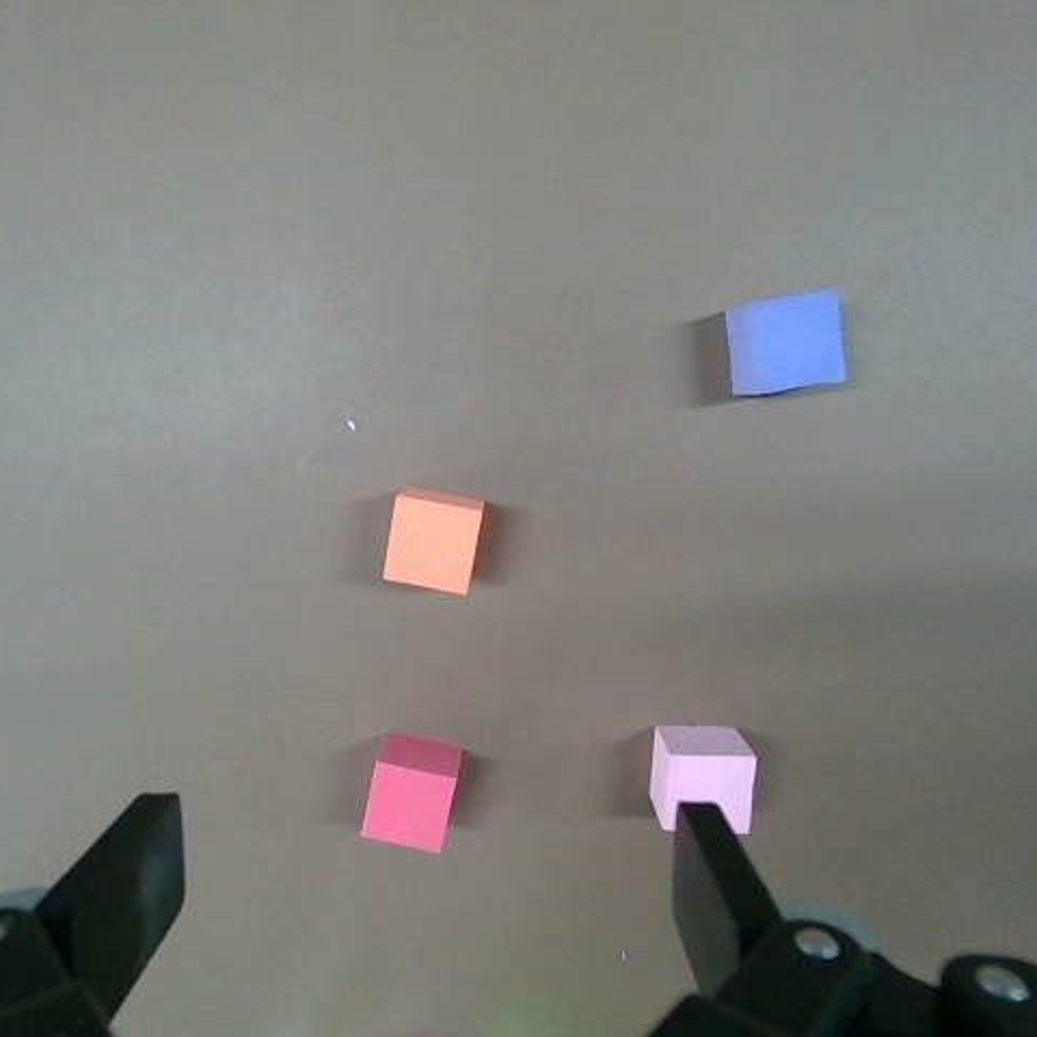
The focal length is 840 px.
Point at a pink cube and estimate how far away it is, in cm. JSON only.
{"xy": [415, 768], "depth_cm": 61.1}
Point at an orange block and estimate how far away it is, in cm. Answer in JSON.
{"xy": [435, 530], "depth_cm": 57.1}
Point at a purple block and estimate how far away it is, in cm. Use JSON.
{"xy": [785, 340], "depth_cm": 55.8}
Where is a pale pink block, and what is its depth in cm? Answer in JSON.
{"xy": [703, 765], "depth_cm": 59.3}
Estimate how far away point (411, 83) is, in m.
0.60
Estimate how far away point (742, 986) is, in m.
0.10
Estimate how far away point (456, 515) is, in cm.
56.9
